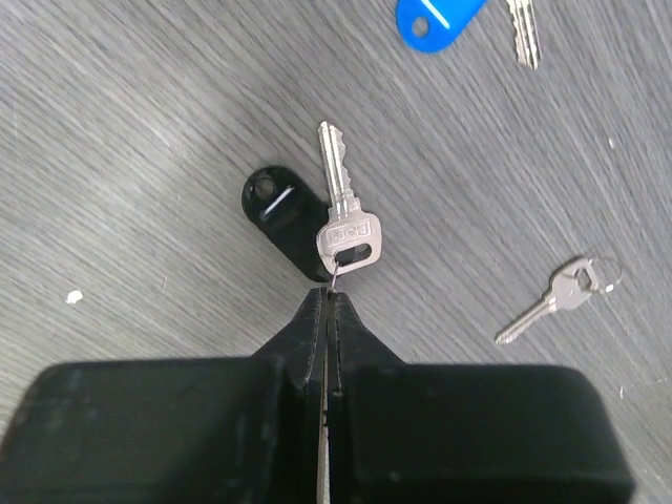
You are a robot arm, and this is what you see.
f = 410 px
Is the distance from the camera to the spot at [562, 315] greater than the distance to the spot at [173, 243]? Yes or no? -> yes
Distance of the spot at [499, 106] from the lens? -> about 144 millimetres
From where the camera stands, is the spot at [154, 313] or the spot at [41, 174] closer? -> the spot at [41, 174]
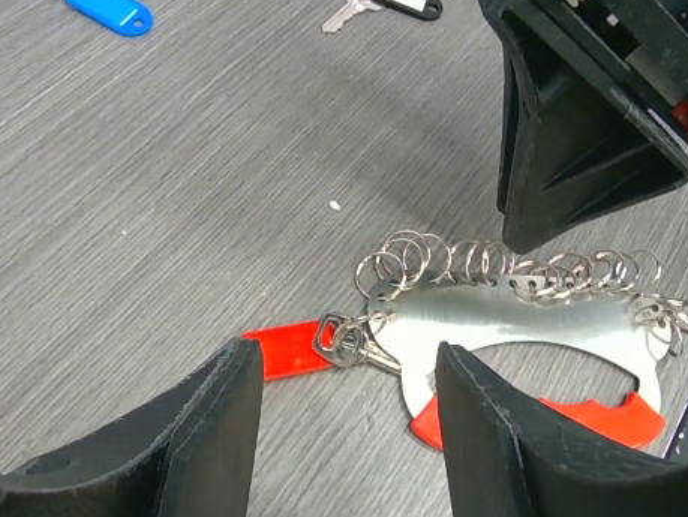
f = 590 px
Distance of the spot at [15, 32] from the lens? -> about 298 millimetres
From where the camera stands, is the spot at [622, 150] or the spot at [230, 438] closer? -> the spot at [230, 438]
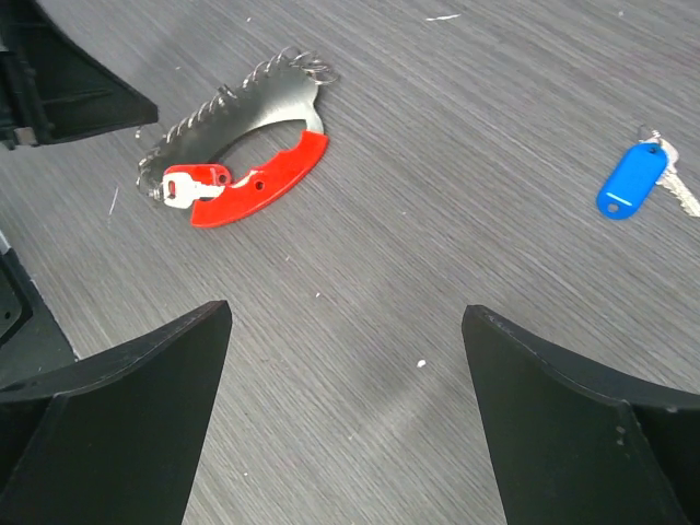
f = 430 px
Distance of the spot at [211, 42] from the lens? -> about 357 millimetres
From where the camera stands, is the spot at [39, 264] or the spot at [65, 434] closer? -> the spot at [65, 434]
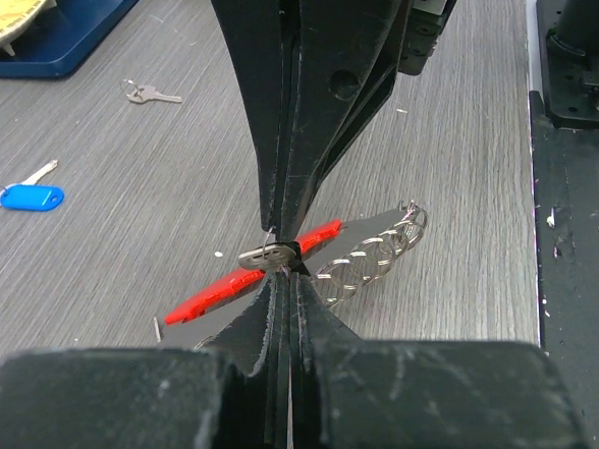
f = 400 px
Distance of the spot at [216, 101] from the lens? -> about 351 millimetres
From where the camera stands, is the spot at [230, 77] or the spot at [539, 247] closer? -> the spot at [539, 247]
